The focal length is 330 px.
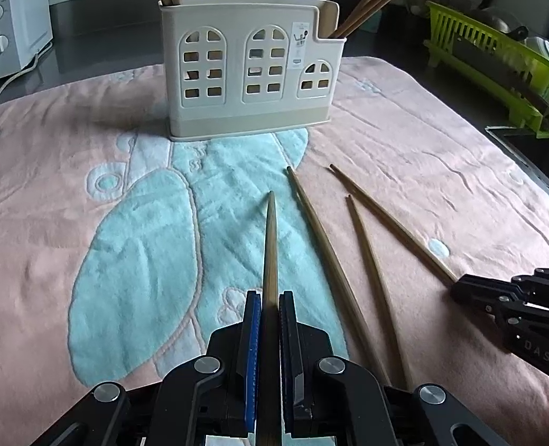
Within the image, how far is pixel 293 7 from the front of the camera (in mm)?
256

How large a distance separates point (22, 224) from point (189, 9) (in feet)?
0.779

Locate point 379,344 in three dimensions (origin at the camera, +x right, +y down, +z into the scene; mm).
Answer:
(68, 79, 195)

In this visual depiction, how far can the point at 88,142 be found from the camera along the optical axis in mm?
313

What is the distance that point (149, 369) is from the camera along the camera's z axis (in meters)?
0.168

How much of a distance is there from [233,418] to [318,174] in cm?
26.4

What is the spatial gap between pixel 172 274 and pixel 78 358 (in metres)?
0.088

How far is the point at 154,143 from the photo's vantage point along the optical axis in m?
0.319

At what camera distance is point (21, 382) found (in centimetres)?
14.0

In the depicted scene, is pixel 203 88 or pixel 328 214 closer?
pixel 328 214

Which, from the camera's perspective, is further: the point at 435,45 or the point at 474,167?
the point at 435,45

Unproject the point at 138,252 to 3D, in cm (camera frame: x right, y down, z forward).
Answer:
(-9.9, 2.2, 22.4)

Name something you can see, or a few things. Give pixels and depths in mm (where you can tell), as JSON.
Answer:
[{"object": "wooden chopstick", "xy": [269, 247]}, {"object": "pink towel", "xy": [21, 215], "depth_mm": 230}, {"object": "green dish rack", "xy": [506, 73], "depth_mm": 525}, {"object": "cream utensil holder", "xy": [250, 67], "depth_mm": 292}]

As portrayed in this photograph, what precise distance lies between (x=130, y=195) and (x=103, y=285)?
0.306 ft

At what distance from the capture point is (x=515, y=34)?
1.532ft

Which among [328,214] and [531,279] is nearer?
[531,279]

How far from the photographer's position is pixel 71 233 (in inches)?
8.88

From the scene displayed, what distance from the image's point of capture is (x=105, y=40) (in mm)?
656
